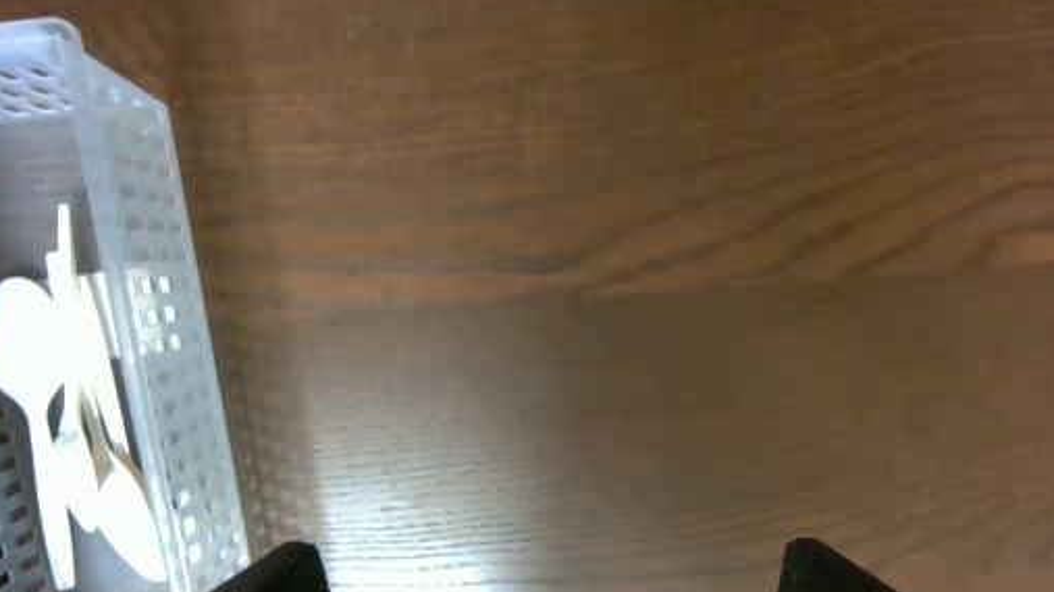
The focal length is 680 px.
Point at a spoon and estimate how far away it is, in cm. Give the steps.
Pixel: (21, 352)
Endpoints: (9, 278), (64, 589)
Size in the image = √((64 − 9)² + (589 − 278)²) = 316 px
Physical size ≈ 16.7 cm
Depth = focal length × physical size ÷ size in the image = 680 × 16.7 ÷ 316 = 35.9 cm
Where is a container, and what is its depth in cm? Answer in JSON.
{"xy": [21, 131], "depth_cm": 33.4}
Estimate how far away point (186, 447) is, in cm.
30.9
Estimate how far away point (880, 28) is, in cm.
35.0
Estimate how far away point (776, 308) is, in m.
0.368
